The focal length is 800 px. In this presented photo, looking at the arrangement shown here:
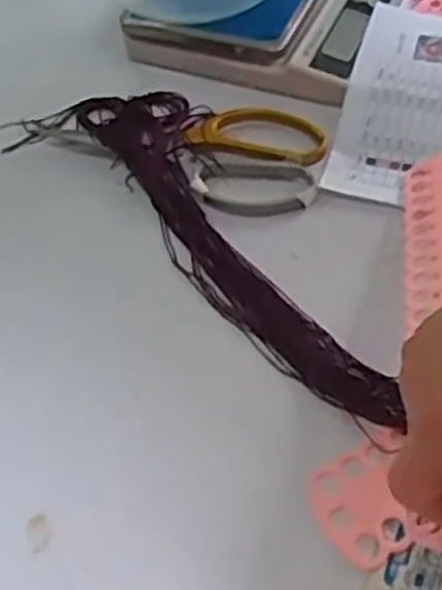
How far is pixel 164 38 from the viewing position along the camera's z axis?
0.658 metres

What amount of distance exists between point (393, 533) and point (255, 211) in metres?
0.235

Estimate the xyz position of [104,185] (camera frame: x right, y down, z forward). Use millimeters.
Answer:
(-88, -83, 602)

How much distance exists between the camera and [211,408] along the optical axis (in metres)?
0.489

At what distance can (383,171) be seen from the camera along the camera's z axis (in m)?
0.571

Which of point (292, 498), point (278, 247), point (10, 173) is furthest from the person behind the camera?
point (10, 173)

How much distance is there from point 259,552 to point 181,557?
4.0 cm

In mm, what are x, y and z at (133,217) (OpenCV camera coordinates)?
(-63, -57, 581)

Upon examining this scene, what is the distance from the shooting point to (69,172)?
61.3 cm

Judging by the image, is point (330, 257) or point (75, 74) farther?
point (75, 74)

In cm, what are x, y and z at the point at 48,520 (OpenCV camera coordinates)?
(-9.0, 11.6, 45.5)

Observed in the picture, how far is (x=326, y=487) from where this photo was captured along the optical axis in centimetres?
44.5

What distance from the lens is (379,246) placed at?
0.533 m

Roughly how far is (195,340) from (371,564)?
0.563 feet

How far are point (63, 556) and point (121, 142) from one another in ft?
0.986

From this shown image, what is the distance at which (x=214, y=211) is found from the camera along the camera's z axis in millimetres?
565

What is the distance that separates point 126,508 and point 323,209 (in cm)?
23.5

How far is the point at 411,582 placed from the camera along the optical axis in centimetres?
41.0

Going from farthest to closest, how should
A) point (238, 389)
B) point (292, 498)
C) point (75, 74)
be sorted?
point (75, 74)
point (238, 389)
point (292, 498)

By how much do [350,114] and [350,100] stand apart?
0.013 metres

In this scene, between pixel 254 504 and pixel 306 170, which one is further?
pixel 306 170

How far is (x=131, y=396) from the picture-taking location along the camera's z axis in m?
0.504
